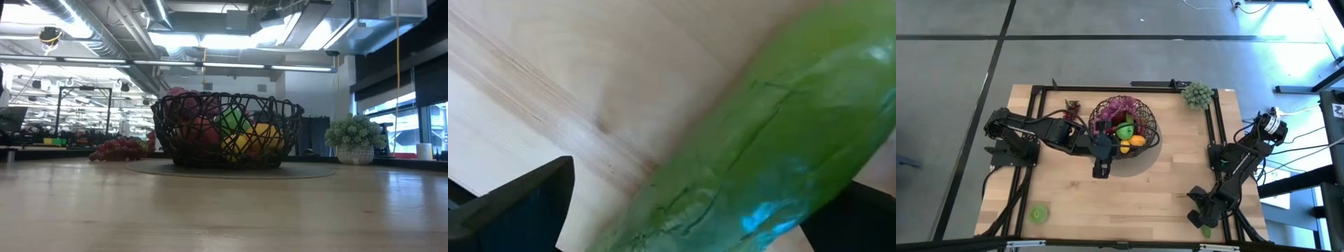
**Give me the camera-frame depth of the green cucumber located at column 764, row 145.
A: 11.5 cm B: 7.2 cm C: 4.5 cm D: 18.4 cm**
B: 7.2 cm

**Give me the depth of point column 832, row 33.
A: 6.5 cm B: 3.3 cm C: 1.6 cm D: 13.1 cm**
A: 6.5 cm

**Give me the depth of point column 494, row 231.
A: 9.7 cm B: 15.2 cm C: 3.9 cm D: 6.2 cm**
D: 6.2 cm

